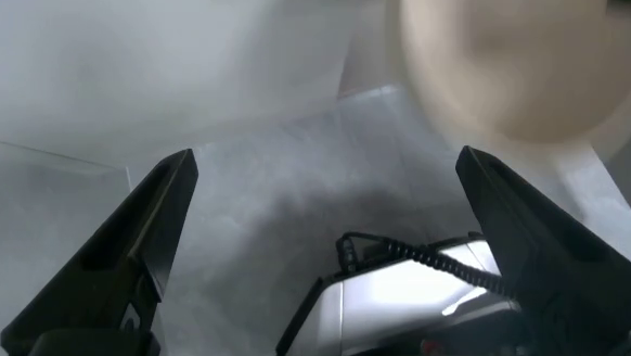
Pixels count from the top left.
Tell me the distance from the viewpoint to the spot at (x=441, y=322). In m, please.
Roughly 0.48 metres.

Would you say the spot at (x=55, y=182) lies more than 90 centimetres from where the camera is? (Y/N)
N.

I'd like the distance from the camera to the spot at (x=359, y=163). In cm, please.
Roughly 72 centimetres.

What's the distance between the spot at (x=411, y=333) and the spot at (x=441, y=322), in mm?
Roughly 44 millimetres.

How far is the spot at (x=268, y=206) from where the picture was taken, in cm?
Roughly 70 centimetres.

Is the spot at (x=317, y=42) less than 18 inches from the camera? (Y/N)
Y.

